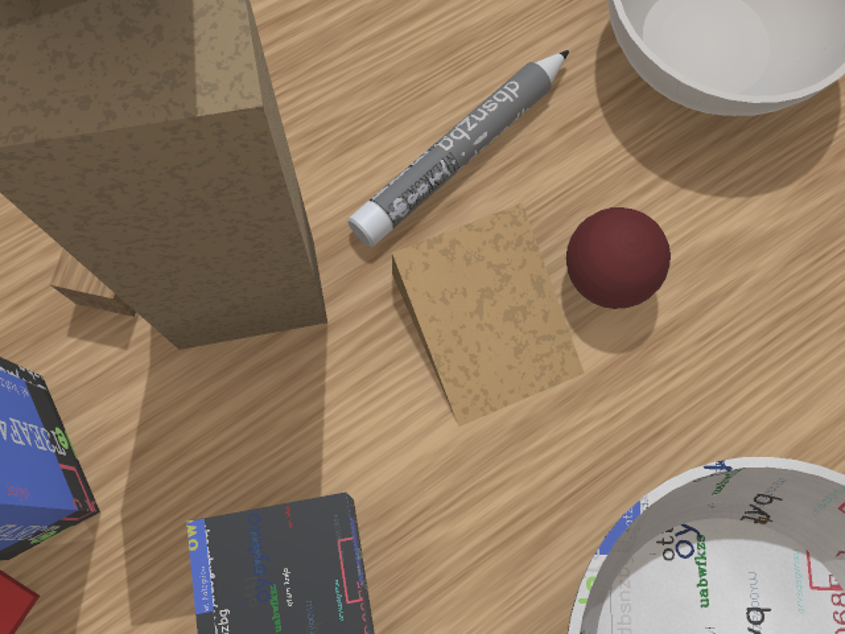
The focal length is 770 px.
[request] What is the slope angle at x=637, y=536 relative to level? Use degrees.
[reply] 63°.
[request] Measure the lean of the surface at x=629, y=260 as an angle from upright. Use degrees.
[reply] 66°.
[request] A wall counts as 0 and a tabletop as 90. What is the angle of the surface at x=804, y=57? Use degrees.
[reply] 41°.
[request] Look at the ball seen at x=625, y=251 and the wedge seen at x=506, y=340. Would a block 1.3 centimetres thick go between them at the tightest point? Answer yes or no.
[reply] No.
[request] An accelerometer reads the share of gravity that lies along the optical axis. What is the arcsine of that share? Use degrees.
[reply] 74°.
